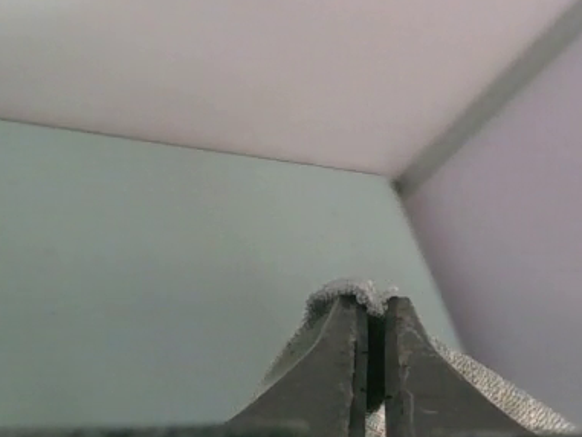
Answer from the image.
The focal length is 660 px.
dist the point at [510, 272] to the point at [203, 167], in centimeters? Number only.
48

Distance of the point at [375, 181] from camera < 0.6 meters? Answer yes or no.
no

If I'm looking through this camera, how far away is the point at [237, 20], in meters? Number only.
0.77

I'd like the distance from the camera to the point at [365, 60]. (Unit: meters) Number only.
0.89

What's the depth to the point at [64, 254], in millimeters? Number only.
741

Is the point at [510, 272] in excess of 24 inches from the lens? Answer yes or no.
yes

